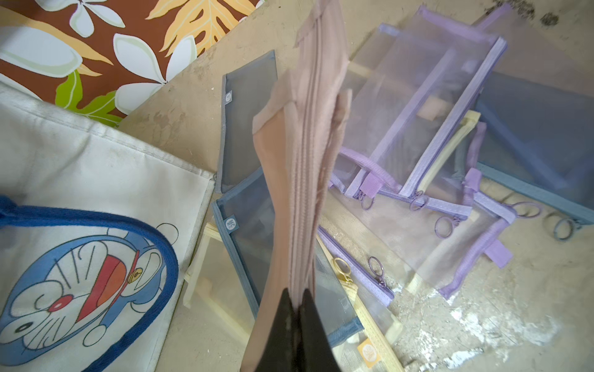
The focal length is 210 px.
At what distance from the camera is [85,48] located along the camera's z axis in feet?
1.196

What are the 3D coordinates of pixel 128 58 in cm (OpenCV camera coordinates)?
(-32.8, -22.9, 40.7)

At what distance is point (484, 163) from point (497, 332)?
6.71 inches

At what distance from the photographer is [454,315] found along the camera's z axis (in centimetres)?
22.9

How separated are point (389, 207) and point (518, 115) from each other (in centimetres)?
18.1

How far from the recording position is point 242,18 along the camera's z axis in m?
0.454

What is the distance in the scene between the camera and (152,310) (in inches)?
9.73

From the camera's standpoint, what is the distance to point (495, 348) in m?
0.214

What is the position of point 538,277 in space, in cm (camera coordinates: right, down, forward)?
(25.3, 9.2, 21.7)

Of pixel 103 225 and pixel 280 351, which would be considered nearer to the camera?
pixel 280 351

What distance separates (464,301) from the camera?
0.230 meters

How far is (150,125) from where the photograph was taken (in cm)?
44.2

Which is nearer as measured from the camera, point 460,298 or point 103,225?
point 103,225

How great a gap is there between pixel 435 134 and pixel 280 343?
0.262 m

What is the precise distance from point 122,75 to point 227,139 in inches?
10.76

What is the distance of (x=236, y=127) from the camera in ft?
1.208

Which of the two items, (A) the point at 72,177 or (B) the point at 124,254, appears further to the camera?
(B) the point at 124,254

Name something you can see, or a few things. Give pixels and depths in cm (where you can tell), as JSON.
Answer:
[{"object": "canvas bag", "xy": [96, 180], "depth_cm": 20.5}, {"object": "pencil pouch", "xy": [308, 154]}]
